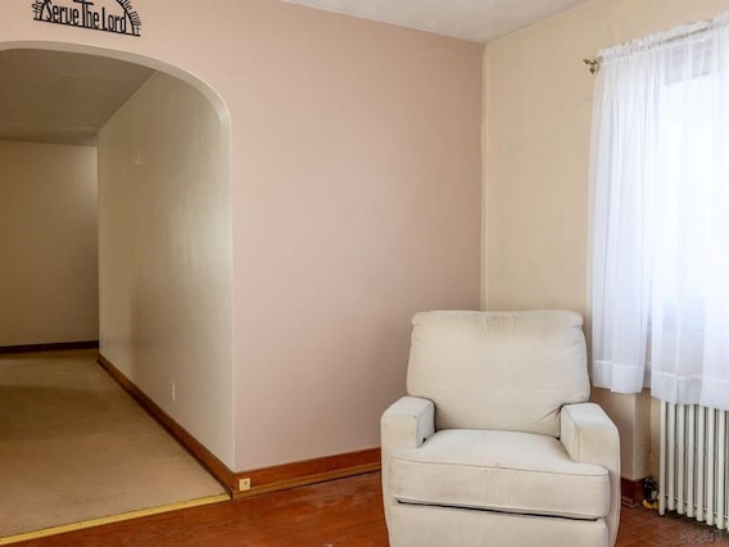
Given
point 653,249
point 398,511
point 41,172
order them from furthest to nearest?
point 41,172
point 653,249
point 398,511

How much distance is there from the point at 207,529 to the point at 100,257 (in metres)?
4.68

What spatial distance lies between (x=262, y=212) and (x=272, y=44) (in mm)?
843

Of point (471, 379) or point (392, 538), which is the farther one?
point (471, 379)

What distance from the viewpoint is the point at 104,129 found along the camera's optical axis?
20.5 feet

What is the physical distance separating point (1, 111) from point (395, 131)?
415cm

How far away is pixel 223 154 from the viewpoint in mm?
3124

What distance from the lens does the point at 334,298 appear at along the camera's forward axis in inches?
131

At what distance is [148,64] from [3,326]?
575 centimetres

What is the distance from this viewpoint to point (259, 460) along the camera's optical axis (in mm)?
3132

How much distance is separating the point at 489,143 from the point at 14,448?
3455 mm

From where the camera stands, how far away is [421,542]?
2.29 meters

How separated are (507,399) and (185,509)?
1581 millimetres

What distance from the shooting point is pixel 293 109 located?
3.18 m

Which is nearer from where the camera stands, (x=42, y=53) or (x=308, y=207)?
(x=308, y=207)

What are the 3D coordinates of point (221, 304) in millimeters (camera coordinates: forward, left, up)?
(3226, 740, -163)

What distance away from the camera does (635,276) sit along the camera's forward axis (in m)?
2.83

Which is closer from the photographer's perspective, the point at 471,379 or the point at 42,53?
the point at 471,379

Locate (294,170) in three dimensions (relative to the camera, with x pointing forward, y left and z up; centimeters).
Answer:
(319, 36, 53)

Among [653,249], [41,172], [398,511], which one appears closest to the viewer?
[398,511]

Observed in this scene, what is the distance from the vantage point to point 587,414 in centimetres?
249

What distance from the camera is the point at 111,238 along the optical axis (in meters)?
6.09

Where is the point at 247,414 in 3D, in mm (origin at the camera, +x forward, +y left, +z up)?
(3102, 584, -698)
